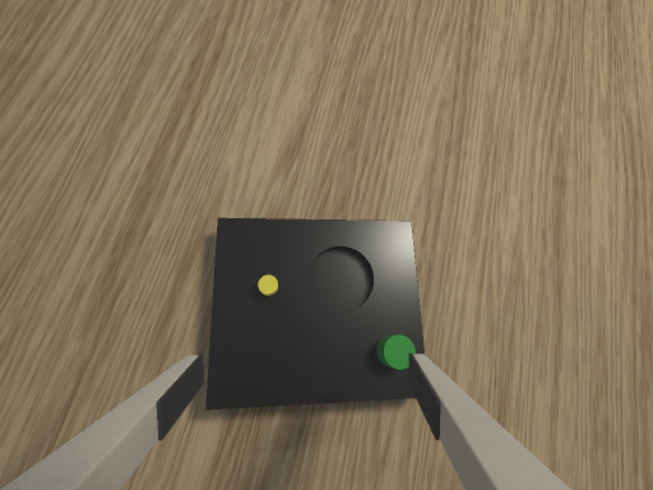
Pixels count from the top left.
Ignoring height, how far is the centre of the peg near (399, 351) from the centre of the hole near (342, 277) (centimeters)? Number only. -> 5.4
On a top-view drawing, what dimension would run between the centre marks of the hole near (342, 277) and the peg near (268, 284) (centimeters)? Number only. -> 4.7
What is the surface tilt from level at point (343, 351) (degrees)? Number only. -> 0
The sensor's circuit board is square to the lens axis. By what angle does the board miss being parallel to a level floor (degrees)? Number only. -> 17
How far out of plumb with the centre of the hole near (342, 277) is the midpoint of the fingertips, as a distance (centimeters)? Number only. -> 5.6
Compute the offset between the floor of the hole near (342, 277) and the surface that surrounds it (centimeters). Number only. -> 0.7
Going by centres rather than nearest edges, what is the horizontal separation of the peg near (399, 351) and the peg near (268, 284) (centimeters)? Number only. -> 8.6
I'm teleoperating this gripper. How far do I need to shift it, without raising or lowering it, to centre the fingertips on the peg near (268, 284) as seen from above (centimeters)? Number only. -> 4.8
